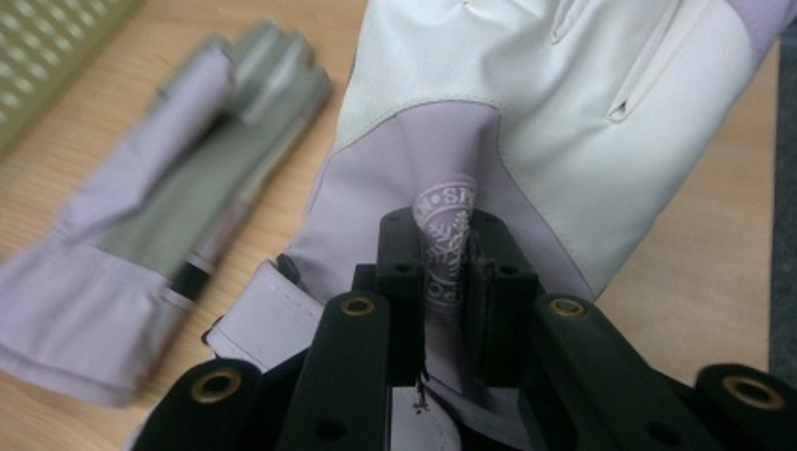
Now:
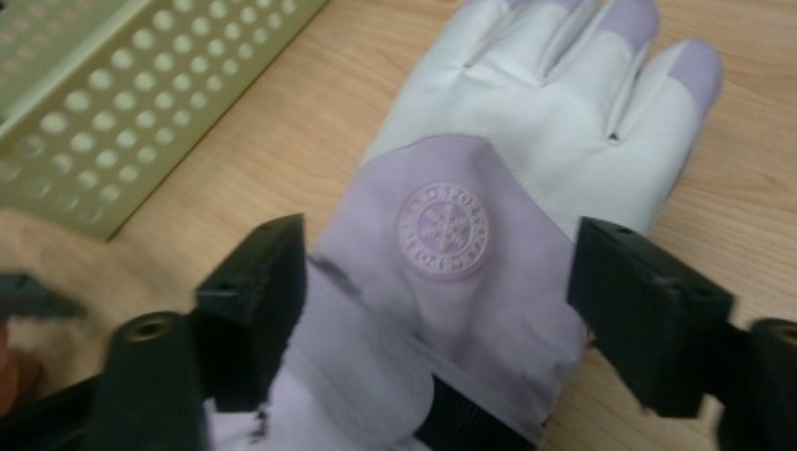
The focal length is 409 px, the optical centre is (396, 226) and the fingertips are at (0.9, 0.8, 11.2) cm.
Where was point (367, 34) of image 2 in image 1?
[150, 46]
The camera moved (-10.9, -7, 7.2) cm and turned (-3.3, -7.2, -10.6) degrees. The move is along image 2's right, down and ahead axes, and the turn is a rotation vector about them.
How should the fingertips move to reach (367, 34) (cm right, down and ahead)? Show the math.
Same point in image 1: (150, 46)
Lens distortion: small
With the camera's turn undone = (150, 46) rotated by (3.3, 7.2, 10.6) degrees = (246, -8)
Parallax in x = 246 - 367 = -121 px
Pixels from centre = 246 - 396 = -150 px
Depth = (focal length · move right - pixels from centre · move ahead) / parallax = (409 · (-10.9) - (-150) · 7.2) / (-121) = (-4458.1 - (-1080)) / (-121) = -3378.1 / (-121) = 27.9 cm
Right of the camera = (x - centre x) · depth / focal length = (367 - 396) · 27.9 / 409 = -2.0 cm
Down from the camera = (y - centre y) · depth / focal length = (34 - 226) · 27.9 / 409 = -13.1 cm
From the fingertips = (right, down, depth) - fingertips = (-2.0, -13.1, 27.9) - (0.9, 0.8, 11.2) = (-2.9, -13.9, 16.7) cm
Between the fingers? no
